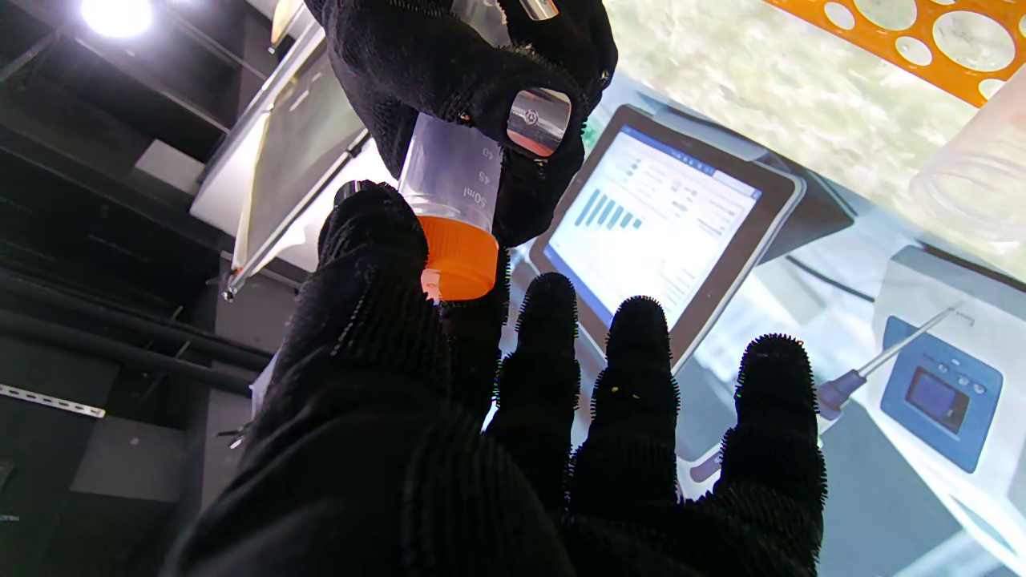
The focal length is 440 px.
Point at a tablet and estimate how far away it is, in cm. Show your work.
Location: (675, 209)
Opposite edges: (591, 339), (713, 146)
Span in the image = sqrt((713 - 591)^2 + (339 - 146)^2) = 228 px
True span ≈ 38.4 cm
Distance from the camera = focal length * true span / span in the image = 440 * 38.4 / 228 = 74.1 cm
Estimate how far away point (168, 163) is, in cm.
321.3
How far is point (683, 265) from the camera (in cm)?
67.8
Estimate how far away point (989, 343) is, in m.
0.44
